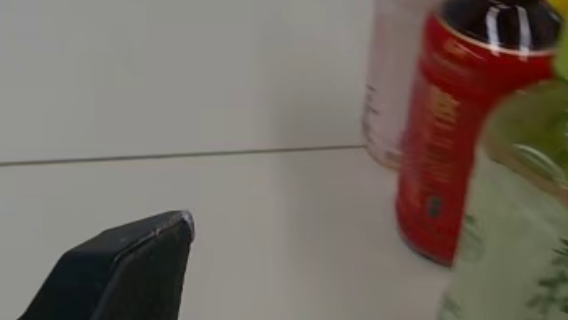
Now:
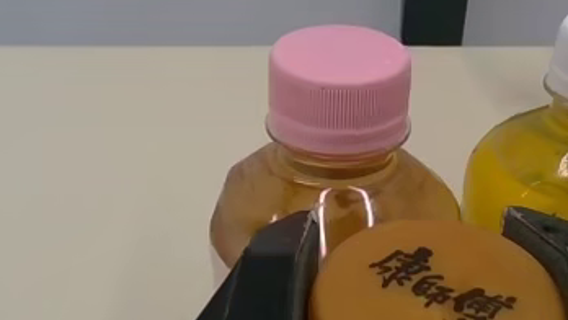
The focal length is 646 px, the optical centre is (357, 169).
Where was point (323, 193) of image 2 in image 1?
out of view
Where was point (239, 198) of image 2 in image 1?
out of view
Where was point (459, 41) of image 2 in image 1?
out of view
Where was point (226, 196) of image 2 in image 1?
out of view
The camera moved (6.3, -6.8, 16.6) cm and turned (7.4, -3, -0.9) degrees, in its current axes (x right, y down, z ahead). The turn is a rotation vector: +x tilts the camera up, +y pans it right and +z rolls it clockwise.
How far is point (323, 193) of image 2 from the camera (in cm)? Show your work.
Same point in image 1: out of view, so can't triangulate
Depth ≈ 13.4 cm
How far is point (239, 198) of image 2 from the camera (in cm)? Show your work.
Same point in image 1: out of view, so can't triangulate
Depth ≈ 14.5 cm
